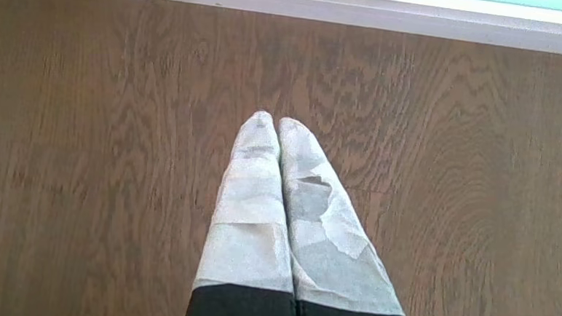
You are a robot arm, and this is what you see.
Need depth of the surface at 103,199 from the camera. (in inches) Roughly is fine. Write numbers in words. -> Twenty-four inches
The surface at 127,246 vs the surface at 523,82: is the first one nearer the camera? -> Yes
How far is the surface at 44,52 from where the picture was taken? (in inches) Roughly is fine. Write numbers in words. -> Twenty-four inches
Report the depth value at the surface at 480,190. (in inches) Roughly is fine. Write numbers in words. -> Twenty-seven inches
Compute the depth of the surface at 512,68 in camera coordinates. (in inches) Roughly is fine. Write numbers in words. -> Twenty-seven inches
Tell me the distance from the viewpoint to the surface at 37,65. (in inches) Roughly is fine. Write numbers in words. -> Twenty-four inches
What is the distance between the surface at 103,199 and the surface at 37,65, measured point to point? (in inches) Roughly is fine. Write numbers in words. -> Eight inches
